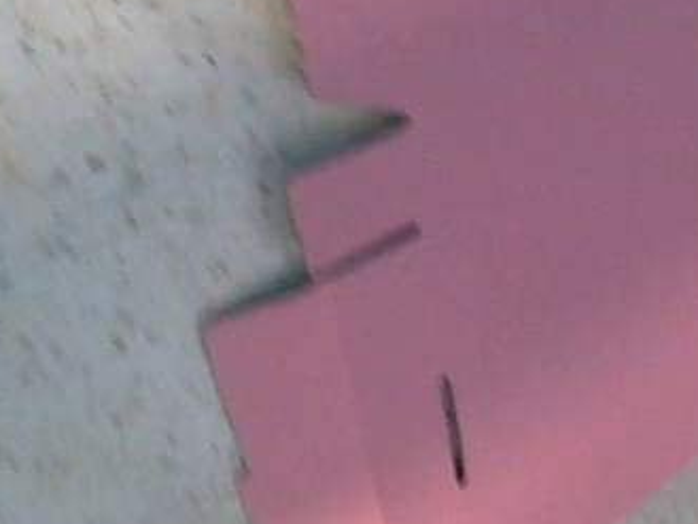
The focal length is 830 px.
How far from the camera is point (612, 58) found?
0.779 ft

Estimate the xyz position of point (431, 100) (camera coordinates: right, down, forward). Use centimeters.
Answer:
(2.1, -3.9, 20.8)

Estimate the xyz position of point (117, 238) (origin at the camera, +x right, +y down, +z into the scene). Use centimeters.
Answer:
(-4.6, -0.4, 17.5)

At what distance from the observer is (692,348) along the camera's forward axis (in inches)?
12.09

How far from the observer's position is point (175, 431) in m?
0.194

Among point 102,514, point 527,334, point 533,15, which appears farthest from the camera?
point 527,334

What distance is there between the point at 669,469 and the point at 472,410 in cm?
13.0

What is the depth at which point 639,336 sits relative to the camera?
0.934 ft

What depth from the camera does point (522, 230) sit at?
238 millimetres

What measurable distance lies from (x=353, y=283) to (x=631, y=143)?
0.105 metres

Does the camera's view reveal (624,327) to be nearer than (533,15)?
No

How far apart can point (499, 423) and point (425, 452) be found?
0.030 m

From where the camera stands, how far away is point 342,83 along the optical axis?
0.193 m

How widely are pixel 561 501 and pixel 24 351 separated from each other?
19.5 cm

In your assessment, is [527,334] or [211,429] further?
[527,334]

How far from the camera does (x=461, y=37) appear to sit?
20.7 centimetres

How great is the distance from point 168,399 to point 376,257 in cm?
6.1

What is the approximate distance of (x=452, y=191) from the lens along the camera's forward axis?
0.219m

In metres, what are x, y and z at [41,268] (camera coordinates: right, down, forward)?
(-0.059, 0.002, 0.168)

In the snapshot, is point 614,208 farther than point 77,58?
Yes

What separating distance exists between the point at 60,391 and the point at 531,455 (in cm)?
15.7

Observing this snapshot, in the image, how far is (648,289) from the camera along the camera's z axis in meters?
0.280

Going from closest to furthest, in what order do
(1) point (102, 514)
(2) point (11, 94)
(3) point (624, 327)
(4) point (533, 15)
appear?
(2) point (11, 94)
(1) point (102, 514)
(4) point (533, 15)
(3) point (624, 327)
